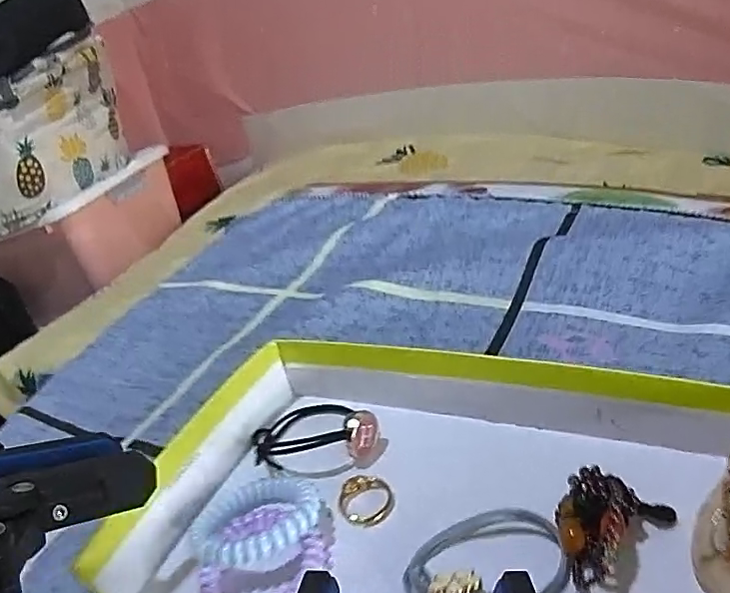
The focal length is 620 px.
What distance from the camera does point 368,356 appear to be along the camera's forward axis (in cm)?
27.6

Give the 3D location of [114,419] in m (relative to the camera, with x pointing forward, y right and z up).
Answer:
(0.331, -0.146, -0.065)

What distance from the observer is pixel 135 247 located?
1.42m

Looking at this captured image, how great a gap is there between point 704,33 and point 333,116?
3.099ft

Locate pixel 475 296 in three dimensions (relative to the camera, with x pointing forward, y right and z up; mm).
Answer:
(350, 63, 1)

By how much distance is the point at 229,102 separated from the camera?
1751 mm

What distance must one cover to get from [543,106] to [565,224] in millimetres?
1011

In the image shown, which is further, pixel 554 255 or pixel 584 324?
pixel 554 255

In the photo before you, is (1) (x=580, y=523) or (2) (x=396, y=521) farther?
(2) (x=396, y=521)

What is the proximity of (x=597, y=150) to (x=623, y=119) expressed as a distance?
94 millimetres

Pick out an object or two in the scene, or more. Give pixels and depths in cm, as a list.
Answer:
- blue bedspread (715, 288): 30.7 cm
- pink storage box (85, 236): 130.2 cm

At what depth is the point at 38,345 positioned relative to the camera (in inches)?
42.22

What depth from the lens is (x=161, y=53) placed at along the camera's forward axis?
1.78 metres

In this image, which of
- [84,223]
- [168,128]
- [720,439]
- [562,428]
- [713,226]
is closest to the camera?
[720,439]

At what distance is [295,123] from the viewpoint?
65.98 inches

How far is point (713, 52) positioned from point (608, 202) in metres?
0.90

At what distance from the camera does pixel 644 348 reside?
0.28 metres

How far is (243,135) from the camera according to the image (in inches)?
70.42
